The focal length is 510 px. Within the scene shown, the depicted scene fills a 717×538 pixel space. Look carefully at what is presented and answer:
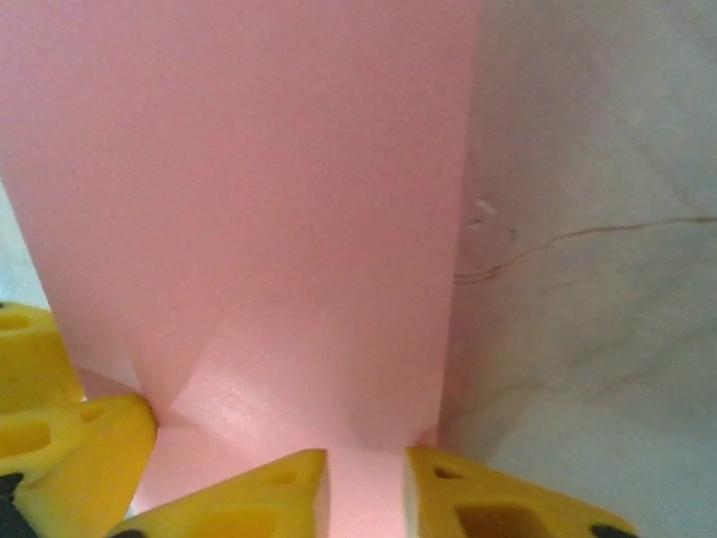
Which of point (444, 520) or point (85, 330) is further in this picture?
point (85, 330)

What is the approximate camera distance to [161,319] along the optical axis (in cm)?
11.6

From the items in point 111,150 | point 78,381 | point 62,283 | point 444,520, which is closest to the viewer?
point 444,520

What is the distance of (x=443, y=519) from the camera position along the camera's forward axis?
0.07 m

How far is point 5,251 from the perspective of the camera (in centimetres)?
26.0

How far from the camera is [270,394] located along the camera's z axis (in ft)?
0.37

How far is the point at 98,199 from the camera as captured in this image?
0.354 ft

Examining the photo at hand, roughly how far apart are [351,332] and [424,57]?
0.162 feet

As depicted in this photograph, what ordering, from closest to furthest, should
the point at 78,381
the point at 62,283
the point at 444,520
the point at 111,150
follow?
the point at 444,520 → the point at 111,150 → the point at 62,283 → the point at 78,381

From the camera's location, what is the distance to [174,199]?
0.328 ft

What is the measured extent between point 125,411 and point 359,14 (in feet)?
0.34

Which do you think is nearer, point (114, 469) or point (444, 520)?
point (444, 520)

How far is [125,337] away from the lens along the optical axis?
0.407 feet

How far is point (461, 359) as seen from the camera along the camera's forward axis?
0.278 ft

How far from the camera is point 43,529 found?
0.319 ft

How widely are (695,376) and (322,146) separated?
0.201 ft

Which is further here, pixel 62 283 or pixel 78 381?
pixel 78 381

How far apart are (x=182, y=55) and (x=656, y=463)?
0.315ft

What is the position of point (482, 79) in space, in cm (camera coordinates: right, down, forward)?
(1.6, -2.4, 6.6)

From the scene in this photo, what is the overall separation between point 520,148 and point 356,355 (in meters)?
0.05

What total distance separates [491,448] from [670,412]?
31 mm

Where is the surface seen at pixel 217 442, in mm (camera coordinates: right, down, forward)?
(-36, 44, 127)

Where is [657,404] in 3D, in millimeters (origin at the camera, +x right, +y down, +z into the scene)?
(39, 18, 66)
